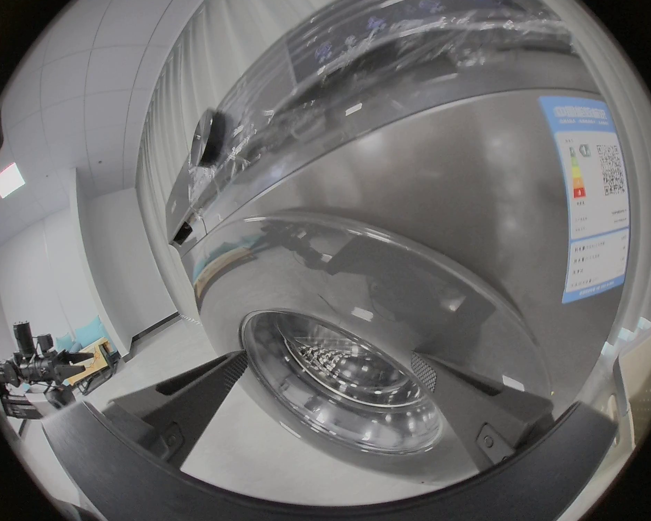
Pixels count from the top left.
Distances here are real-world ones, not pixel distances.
The distance from pixel <218, 170> to pixel <354, 193> is 12.9 centimeters.
Along the camera's viewing axis, pixel <295, 116> is 9.0 centimeters out.
Measured from the camera, pixel <438, 211> is 7.7 centimeters away.
From the viewpoint of this photo, pixel <382, 224> is 9.4 centimeters away.
